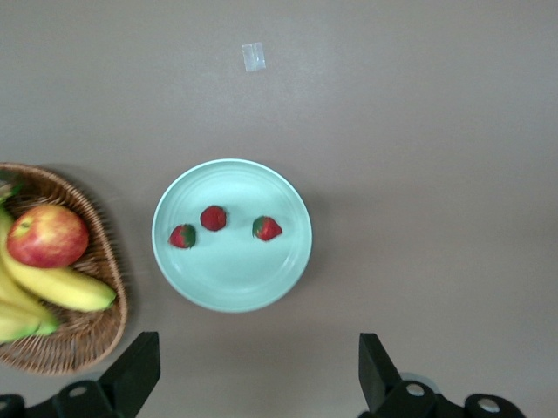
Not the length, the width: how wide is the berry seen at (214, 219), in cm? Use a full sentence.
A grasp on the berry seen at (214, 219) requires a jaw opening of about 3.1 centimetres.

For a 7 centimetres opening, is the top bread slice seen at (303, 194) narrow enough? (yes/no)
I don't see a top bread slice.

